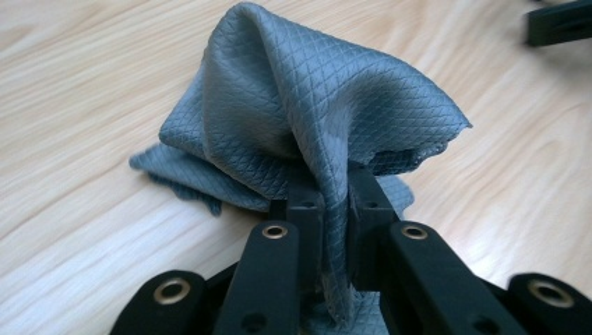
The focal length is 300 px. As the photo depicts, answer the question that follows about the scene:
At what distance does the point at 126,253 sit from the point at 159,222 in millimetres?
15

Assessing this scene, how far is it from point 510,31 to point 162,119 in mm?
249

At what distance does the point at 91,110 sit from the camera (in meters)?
0.136

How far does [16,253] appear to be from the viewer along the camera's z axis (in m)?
0.105

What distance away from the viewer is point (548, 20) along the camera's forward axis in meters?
0.196

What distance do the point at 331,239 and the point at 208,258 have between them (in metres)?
0.055

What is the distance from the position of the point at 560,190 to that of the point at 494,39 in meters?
0.118

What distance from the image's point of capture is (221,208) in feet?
0.393

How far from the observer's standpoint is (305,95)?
0.248 ft

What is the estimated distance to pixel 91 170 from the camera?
0.123 metres

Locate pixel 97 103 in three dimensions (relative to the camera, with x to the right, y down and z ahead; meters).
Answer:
(-0.091, -0.029, 0.138)

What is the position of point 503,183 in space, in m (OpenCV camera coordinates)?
(0.106, 0.008, 0.154)

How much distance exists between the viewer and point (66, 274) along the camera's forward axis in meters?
0.104

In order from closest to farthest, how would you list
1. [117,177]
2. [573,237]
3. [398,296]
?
1. [398,296]
2. [117,177]
3. [573,237]

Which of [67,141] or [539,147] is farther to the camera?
[539,147]

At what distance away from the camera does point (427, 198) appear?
142 millimetres

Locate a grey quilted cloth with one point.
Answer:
[293,105]
